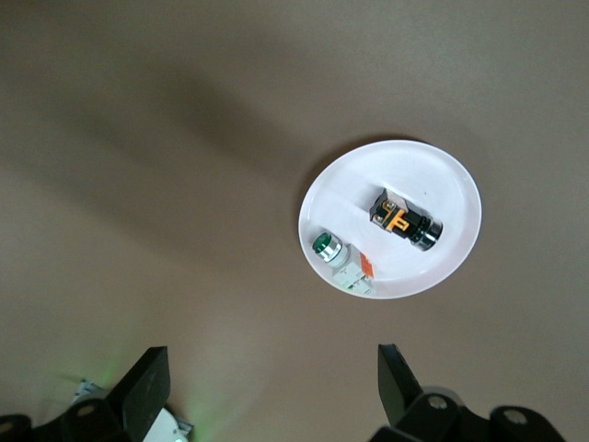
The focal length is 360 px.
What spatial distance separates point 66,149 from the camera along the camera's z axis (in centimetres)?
36.5

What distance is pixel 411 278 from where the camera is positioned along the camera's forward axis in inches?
16.15

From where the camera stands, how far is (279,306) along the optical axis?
44.8 centimetres

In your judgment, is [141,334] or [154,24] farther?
[141,334]

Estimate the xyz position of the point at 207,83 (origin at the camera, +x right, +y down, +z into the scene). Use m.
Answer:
(-0.082, -0.129, 0.328)

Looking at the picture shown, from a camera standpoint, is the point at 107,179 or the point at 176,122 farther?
the point at 107,179

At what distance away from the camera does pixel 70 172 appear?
0.377 metres

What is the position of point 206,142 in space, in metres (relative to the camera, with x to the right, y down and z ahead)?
(-0.090, -0.080, 0.354)

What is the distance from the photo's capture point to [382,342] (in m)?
0.467

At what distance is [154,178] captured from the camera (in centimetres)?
37.5

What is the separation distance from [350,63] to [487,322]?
13.86 inches

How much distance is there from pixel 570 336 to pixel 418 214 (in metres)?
0.292

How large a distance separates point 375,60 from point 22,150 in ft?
1.201

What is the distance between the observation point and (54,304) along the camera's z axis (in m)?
0.467

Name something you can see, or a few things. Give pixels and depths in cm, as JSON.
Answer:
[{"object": "switch", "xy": [405, 218], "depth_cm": 34.2}, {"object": "plate", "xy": [442, 176], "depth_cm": 35.3}]

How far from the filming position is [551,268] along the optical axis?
1.318ft

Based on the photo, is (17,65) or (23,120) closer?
(17,65)

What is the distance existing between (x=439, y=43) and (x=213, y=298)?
36.6 centimetres
